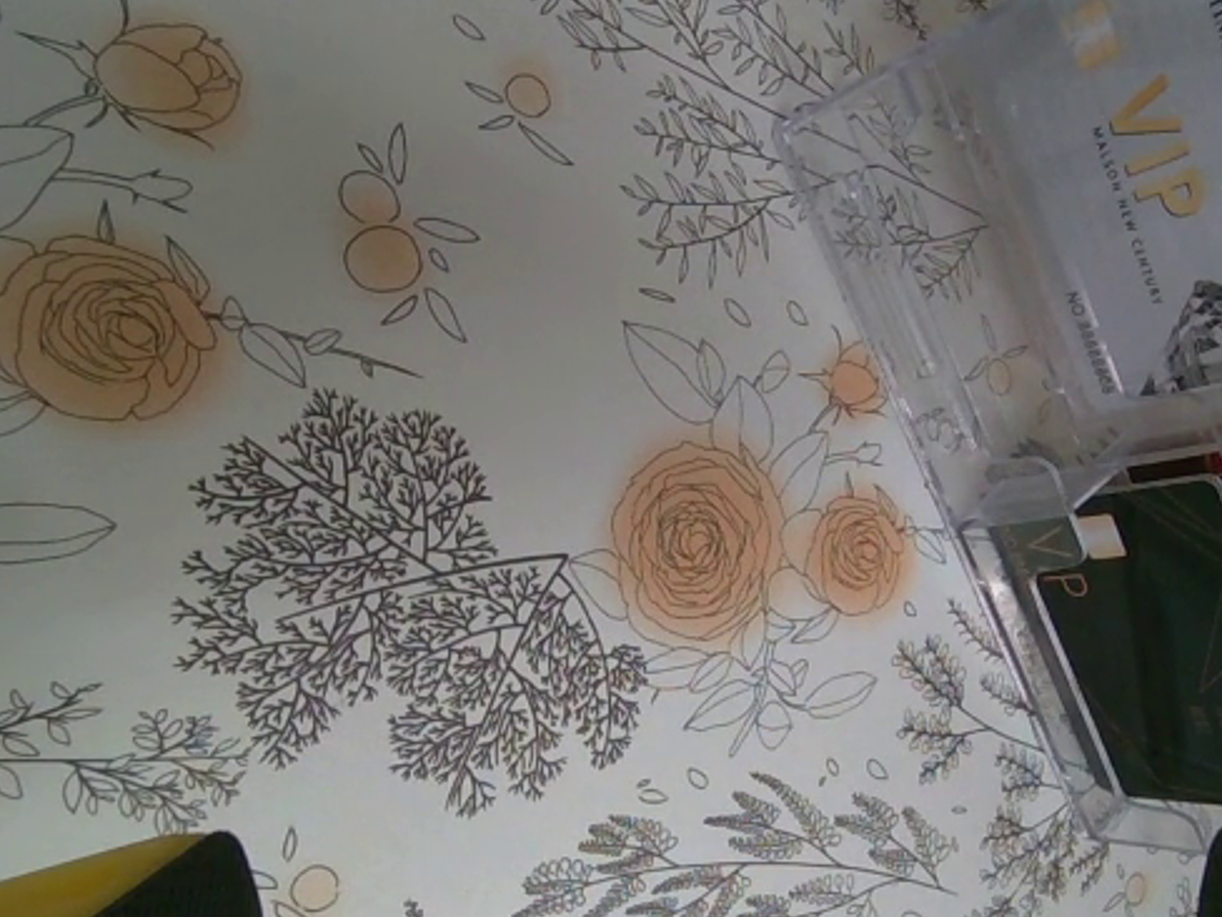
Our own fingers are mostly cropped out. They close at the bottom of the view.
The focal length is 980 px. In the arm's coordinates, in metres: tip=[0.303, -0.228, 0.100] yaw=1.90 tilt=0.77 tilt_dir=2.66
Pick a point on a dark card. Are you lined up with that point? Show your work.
Dark card: pixel (1188, 645)
Where the gripper would land, going straight down: (431, 748)
Gap right in the picture ≈ 0.158 m
Gap up in the picture ≈ 0.011 m
Picture right, in the arm's axes = (cos(yaw), sin(yaw)) = (cos(1.90), sin(1.90)) = (-0.323, 0.946)
Picture up, in the arm's axes = (-sin(yaw), cos(yaw)) = (-0.946, -0.323)
Move = gap right * picture right + gap up * picture up = 0.158 * (-0.323, 0.946) + 0.011 * (-0.946, -0.323) = (-0.061, 0.146) m
Target = tip + move = (0.303, -0.228) + (-0.061, 0.146) = (0.242, -0.082) m
Length of the move = sqrt((-0.061)^2 + 0.146^2) = 0.158 m
Lined up (within 0.02 m)? 0.158 >= 0.02, so no
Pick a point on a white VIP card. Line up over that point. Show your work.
White VIP card: pixel (1150, 191)
Where the gripper would land, going straight down: (431, 748)
Gap right in the picture ≈ 0.125 m
Gap up in the picture ≈ 0.103 m
Picture right, in the arm's axes = (cos(yaw), sin(yaw)) = (cos(1.90), sin(1.90)) = (-0.323, 0.946)
Picture up, in the arm's axes = (-sin(yaw), cos(yaw)) = (-0.946, -0.323)
Move = gap right * picture right + gap up * picture up = 0.125 * (-0.323, 0.946) + 0.103 * (-0.946, -0.323) = (-0.138, 0.085) m
Target = tip + move = (0.303, -0.228) + (-0.138, 0.085) = (0.165, -0.143) m
Length of the move = sqrt((-0.138)^2 + 0.085^2) = 0.162 m
Already lined up (within 0.02 m)? 0.162 >= 0.02, so no
